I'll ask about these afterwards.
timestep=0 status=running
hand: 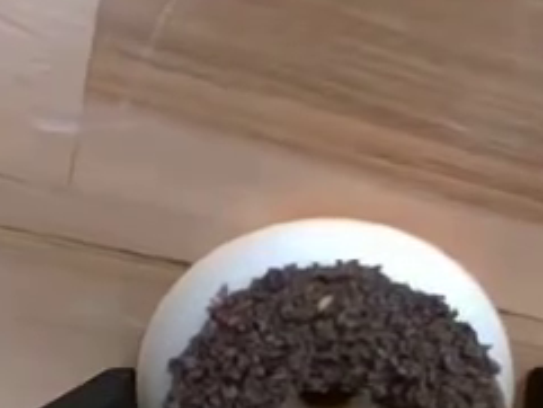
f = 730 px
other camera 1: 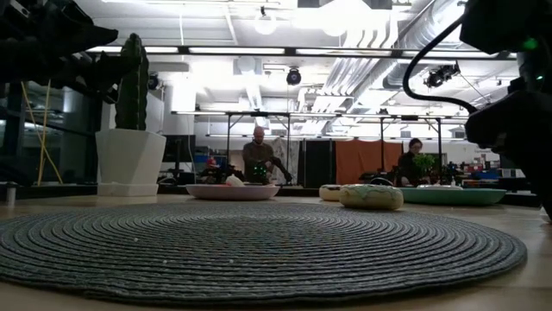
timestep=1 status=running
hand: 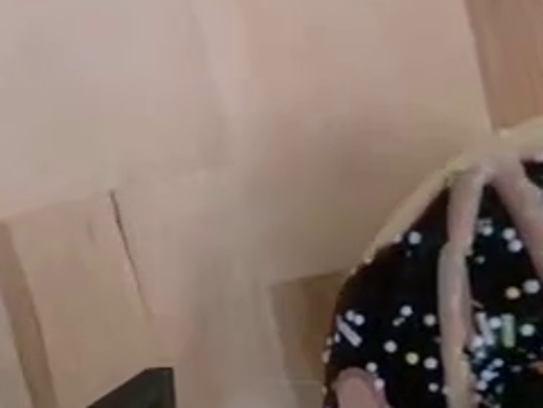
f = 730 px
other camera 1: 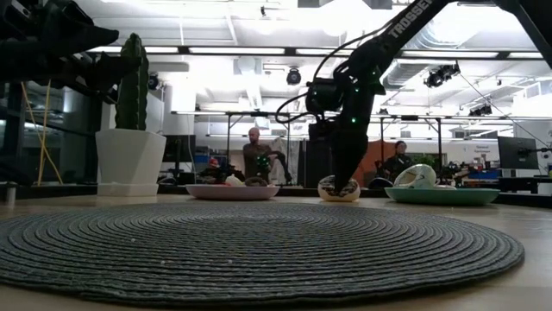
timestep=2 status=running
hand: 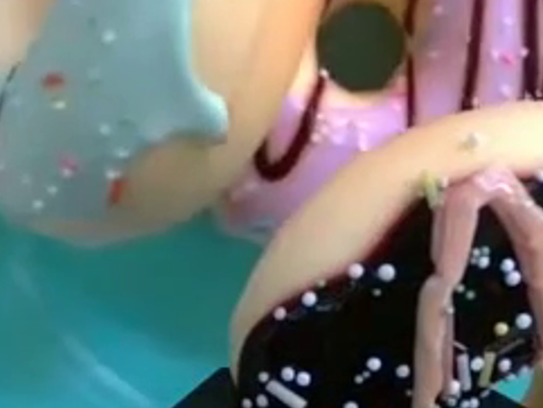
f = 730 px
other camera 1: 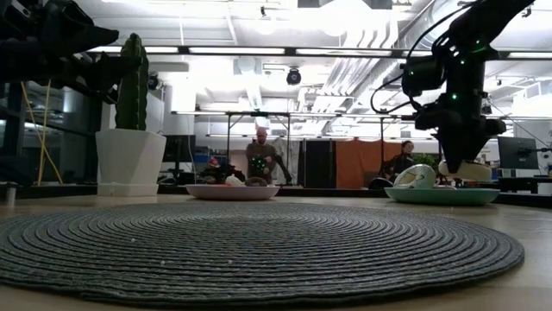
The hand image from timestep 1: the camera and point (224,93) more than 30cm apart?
Nope

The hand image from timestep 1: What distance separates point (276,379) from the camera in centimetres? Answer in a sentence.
Point (276,379) sits 12.6cm from the camera.

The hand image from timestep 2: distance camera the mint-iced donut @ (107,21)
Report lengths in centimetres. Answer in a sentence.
The mint-iced donut @ (107,21) has a depth from the camera of 9.2cm.

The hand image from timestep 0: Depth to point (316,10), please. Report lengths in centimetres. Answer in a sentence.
The range from the camera to point (316,10) is 9.0cm.

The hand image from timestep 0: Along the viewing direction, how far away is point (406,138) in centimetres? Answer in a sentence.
Point (406,138) is at a depth of 9.5cm.

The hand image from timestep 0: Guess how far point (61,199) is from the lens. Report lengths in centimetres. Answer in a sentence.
The z-distance from the camera to point (61,199) is 10.0cm.

